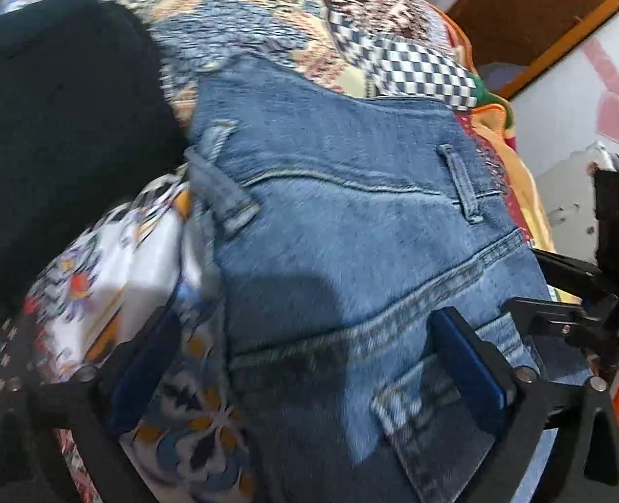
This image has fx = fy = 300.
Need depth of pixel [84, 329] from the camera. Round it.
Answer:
About 10 centimeters.
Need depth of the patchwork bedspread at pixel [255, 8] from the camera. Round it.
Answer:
About 19 centimeters.
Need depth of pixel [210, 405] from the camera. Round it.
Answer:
About 11 centimeters.
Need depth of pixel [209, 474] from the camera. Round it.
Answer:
About 9 centimeters.
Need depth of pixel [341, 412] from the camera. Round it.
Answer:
About 9 centimeters.
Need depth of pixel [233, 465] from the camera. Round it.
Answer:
About 10 centimeters.
